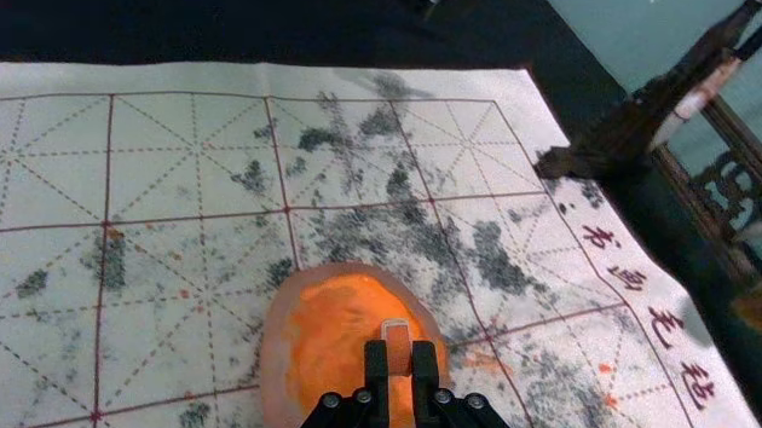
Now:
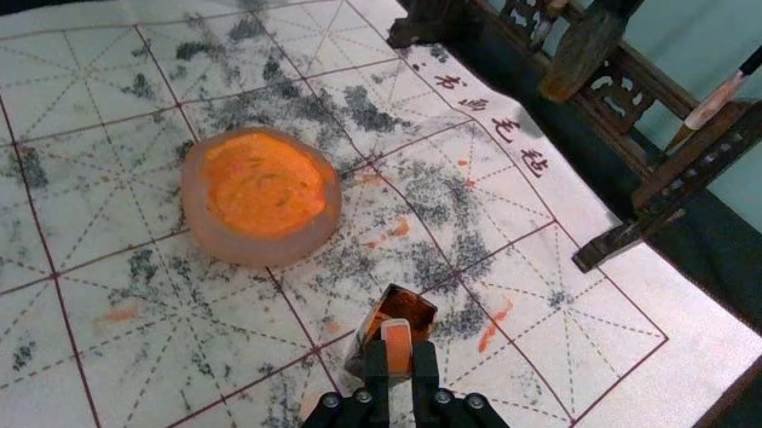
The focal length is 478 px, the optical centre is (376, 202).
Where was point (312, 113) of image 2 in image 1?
[433, 249]
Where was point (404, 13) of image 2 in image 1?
[562, 138]
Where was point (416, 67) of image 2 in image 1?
[563, 208]
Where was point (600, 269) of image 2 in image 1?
out of view
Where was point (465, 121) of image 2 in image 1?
[614, 304]
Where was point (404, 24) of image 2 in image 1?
[562, 155]
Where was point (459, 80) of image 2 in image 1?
[611, 237]
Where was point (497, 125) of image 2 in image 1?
[655, 318]
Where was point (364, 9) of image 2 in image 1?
[515, 119]
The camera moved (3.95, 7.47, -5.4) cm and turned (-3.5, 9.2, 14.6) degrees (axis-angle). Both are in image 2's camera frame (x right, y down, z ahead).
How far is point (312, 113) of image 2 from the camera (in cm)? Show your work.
Same point in image 1: (433, 249)
Lens distortion: small
With the camera's turn undone = (433, 249) rotated by (3.5, -9.2, -14.6) degrees = (363, 214)
Parallax in y = 214 - 113 = 101 px
Pixels from centre = 214 - 202 = 12 px
Depth = (focal length * move down - pixels from centre * move ahead) / parallax = (478 * 7.47 - 12 * (-5.4)) / 101 = (3570.66 - (-64.8)) / 101 = 3635.46 / 101 = 36.0 cm
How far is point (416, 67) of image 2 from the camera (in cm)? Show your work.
Same point in image 1: (563, 208)
Lens distortion: small
With the camera's turn undone = (563, 208) rotated by (3.5, -9.2, -14.6) degrees = (472, 144)
Parallax in y = 144 - 67 = 77 px
Pixels from centre = 144 - 202 = -58 px
Depth = (focal length * move down - pixels from centre * move ahead) / parallax = (478 * 7.47 - (-58) * (-5.4)) / 77 = (3570.66 - 313.2) / 77 = 3257.46 / 77 = 42.3 cm
